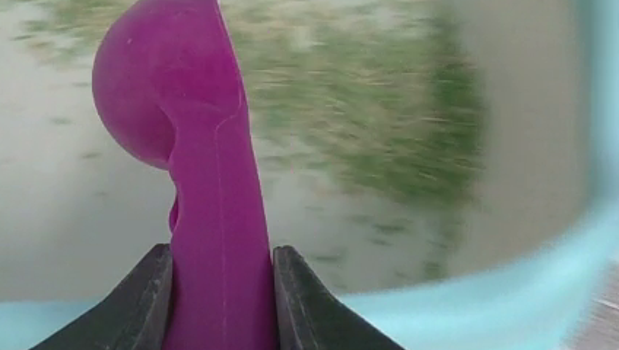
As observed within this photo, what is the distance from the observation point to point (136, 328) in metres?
0.090

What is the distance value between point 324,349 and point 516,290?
0.435ft

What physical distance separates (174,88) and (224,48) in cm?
1.9

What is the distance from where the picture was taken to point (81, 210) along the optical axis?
1.183ft

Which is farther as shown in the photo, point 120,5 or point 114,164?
point 120,5

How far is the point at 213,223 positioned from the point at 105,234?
0.803 ft

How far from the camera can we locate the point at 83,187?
0.364 m

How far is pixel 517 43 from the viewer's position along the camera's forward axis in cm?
36.2

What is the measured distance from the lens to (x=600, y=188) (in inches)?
8.48

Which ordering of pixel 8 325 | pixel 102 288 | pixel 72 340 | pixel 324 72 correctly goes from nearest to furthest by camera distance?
1. pixel 72 340
2. pixel 8 325
3. pixel 102 288
4. pixel 324 72

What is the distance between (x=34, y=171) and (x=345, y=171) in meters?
0.189

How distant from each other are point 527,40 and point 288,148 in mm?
145

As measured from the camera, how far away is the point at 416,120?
0.402 meters

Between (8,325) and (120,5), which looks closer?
(8,325)

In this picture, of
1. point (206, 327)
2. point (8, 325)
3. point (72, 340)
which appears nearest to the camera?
point (72, 340)

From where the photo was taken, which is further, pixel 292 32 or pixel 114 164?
pixel 292 32

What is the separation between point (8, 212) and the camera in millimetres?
354

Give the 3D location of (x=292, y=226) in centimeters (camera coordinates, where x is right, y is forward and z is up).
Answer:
(-1.1, 37.8, -3.1)

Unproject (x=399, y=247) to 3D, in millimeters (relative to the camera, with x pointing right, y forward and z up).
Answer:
(52, 384, -43)

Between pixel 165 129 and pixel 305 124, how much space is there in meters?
0.224

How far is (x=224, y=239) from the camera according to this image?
13.4 cm

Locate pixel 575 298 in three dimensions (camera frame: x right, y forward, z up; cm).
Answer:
(8.2, 20.4, -3.8)

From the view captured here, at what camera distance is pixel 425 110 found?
0.405 metres
